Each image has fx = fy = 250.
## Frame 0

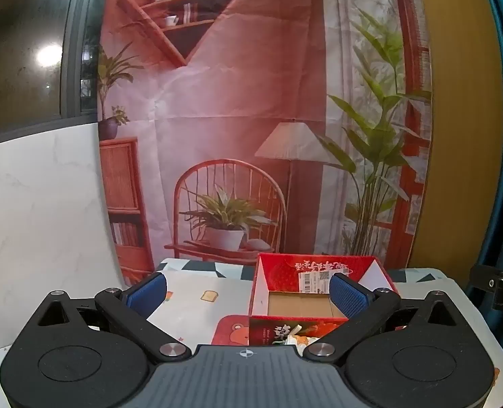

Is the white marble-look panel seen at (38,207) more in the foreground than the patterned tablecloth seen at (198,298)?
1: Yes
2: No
2
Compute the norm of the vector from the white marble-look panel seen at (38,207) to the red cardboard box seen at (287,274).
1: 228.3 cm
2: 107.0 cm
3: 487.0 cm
2
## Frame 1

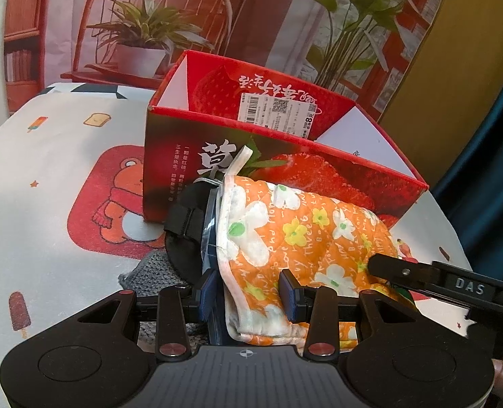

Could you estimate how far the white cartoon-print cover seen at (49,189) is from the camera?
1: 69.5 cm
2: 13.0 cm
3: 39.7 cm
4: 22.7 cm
4
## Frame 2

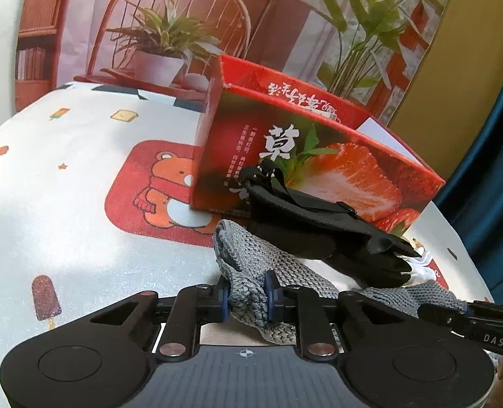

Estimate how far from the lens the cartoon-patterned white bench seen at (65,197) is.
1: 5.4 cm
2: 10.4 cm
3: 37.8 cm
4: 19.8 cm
4
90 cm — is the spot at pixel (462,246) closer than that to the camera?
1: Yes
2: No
1
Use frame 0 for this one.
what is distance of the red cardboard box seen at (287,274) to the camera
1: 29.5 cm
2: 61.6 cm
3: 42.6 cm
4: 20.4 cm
2
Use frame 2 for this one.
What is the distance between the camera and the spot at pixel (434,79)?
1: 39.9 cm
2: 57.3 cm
2
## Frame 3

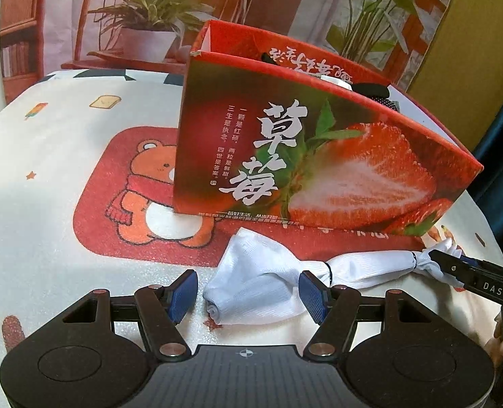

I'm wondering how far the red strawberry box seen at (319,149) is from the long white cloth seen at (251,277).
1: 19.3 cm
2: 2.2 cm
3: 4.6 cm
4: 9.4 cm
4
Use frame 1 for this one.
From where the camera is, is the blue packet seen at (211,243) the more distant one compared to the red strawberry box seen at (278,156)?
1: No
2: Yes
1
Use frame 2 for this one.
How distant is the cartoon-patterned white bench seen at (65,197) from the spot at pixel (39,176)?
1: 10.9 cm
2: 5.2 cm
2
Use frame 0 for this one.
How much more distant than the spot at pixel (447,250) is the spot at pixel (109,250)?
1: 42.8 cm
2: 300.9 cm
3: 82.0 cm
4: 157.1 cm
1
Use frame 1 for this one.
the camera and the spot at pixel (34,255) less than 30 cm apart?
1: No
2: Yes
2
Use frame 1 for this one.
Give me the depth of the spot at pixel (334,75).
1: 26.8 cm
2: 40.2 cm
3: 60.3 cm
3
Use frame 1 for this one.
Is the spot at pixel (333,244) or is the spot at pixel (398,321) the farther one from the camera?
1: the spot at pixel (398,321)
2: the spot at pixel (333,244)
2
